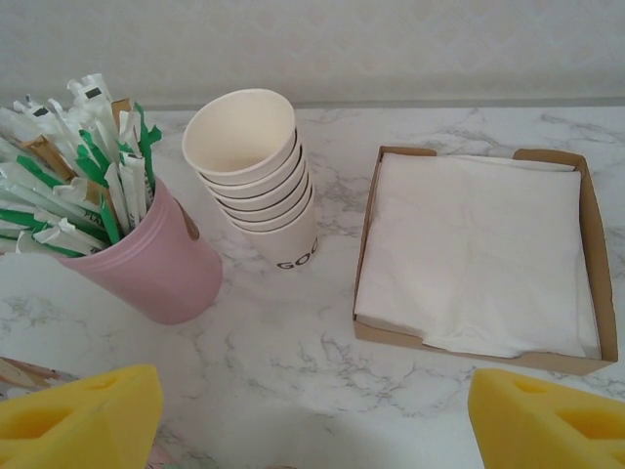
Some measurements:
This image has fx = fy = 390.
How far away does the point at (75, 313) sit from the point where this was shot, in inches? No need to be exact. In camera coordinates, the point at (75, 313) has a depth of 18 in.
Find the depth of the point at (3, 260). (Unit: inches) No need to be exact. The distance between the lens and the point at (3, 260) is 20 in.
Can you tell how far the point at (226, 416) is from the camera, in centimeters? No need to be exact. The z-distance from the camera to the point at (226, 416) is 37 cm.
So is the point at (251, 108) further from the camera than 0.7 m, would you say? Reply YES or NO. NO.
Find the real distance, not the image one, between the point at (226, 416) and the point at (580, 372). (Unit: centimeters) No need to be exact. Taking depth into account, the point at (226, 416) and the point at (580, 372) are 32 cm apart.
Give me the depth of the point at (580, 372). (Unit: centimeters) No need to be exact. The range from the camera to the point at (580, 372) is 33 cm.
